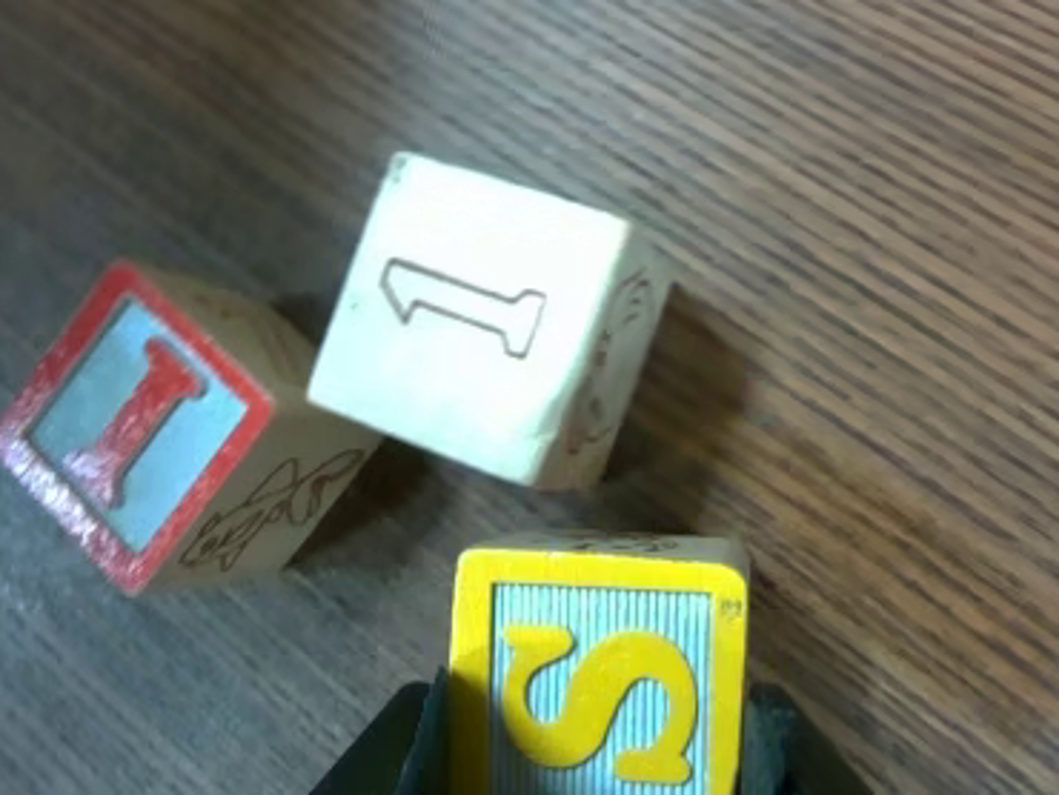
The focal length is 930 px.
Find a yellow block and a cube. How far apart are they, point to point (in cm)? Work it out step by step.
Yellow block: at (596, 650), depth ≈ 9.1 cm
Cube: at (164, 438), depth ≈ 10.7 cm
Offset in the image plane ≈ 5.4 cm
Depth offset = 10.7 - 9.1 = 1.6 cm
Straight-line distance = √(offset in the image plane² + depth offset²) = √(5.4² + 1.6²) = 5.6 cm
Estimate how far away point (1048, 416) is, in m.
0.11
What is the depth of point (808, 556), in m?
0.12
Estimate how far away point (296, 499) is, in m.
0.12
